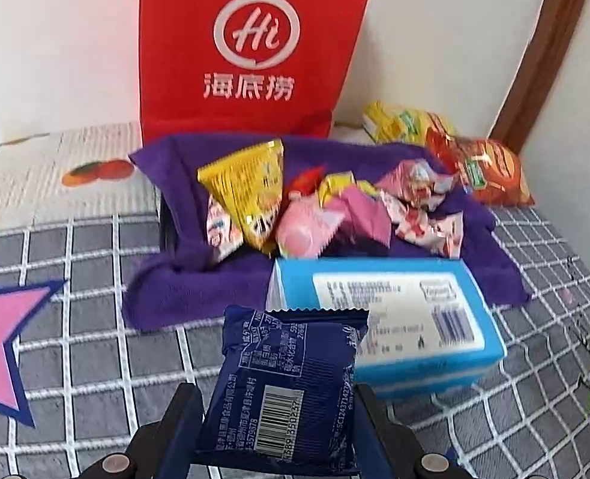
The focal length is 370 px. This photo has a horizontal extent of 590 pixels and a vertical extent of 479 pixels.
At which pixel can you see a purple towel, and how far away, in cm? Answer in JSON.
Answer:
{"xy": [185, 272], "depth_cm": 23.9}

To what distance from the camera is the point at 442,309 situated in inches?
9.12

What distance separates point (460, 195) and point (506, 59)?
417mm

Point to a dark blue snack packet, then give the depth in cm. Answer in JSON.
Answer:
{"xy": [290, 392], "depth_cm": 11.0}

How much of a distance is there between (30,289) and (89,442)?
0.138 meters

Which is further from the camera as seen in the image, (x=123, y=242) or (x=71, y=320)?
(x=123, y=242)

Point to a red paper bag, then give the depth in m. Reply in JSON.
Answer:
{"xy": [251, 32], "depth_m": 0.322}

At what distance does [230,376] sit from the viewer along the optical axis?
0.364 feet

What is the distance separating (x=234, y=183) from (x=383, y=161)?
23.3 cm

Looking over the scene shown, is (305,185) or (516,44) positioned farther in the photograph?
(516,44)

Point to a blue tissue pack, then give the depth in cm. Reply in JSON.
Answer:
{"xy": [401, 326], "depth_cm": 21.5}

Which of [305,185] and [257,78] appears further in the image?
[257,78]

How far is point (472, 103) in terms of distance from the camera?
637mm

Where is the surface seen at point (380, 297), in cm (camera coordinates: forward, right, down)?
(22.7, 5.4, 3.5)

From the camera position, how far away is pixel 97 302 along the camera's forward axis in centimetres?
24.3

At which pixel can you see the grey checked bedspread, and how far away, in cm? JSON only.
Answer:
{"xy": [89, 362], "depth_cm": 20.8}

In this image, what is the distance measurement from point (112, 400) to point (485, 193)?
48.7 centimetres

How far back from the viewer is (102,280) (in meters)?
0.258

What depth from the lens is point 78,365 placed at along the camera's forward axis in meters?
0.204

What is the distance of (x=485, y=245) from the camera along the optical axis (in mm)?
358

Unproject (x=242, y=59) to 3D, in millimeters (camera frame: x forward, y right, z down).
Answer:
(343, -49, -185)

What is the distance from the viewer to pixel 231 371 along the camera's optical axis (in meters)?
0.112
